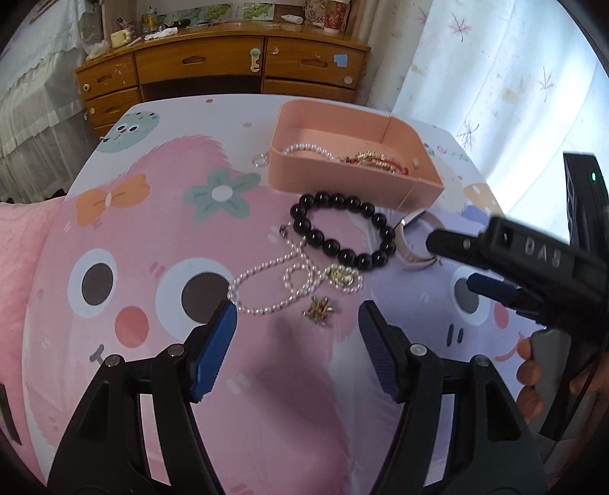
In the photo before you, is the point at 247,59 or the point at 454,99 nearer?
the point at 454,99

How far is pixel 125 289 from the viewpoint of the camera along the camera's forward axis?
0.156 m

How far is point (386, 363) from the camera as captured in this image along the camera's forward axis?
0.247 feet

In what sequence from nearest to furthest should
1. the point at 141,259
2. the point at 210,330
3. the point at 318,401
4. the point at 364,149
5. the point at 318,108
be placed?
the point at 210,330 < the point at 318,401 < the point at 141,259 < the point at 318,108 < the point at 364,149

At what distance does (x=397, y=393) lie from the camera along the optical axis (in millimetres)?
60

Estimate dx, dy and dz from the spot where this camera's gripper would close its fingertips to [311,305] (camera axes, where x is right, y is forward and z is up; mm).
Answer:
(10, 44, -16)

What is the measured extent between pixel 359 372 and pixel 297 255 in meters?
0.108

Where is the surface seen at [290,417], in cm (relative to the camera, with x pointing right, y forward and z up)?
(-0.6, 12.8, -12.3)

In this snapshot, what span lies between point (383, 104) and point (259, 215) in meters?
0.568

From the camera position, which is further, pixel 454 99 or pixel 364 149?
pixel 454 99

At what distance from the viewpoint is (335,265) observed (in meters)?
0.191

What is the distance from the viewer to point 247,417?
123 mm

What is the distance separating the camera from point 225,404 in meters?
0.126

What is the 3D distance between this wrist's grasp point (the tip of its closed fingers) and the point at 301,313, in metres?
0.046

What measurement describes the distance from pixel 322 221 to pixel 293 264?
2.12 inches

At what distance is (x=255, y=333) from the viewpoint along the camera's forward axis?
0.518ft

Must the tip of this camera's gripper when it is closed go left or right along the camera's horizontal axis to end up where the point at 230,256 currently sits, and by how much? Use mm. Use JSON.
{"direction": "left", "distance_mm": 57}

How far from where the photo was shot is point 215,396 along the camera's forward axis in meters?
0.128

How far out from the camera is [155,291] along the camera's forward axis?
16.1cm

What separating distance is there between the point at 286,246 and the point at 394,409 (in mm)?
165

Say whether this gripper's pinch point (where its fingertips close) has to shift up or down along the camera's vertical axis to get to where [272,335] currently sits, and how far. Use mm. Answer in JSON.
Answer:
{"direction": "down", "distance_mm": 35}

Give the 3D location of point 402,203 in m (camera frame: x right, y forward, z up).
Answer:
(0.110, 0.230, 0.038)

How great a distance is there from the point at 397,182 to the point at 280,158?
0.113 m

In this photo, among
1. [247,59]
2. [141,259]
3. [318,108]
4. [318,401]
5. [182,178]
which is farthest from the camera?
[247,59]

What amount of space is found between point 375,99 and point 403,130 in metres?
0.445

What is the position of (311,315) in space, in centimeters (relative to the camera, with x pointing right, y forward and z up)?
(0.9, 17.0, -5.8)

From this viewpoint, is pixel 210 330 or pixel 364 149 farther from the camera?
pixel 364 149
